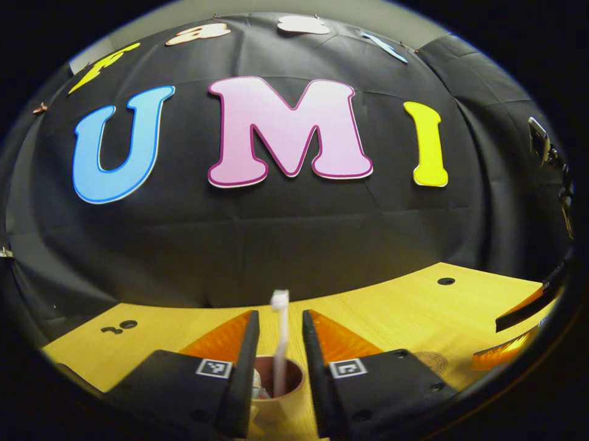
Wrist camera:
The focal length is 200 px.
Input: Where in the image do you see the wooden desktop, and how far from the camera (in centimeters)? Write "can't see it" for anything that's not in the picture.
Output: (404, 312), 31.7 centimeters
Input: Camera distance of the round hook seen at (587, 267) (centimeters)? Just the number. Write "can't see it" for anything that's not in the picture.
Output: can't see it
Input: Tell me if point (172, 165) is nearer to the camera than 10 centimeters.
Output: No.
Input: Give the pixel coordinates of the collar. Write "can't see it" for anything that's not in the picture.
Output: can't see it
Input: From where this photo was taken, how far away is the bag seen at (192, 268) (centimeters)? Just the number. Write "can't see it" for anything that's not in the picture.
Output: can't see it
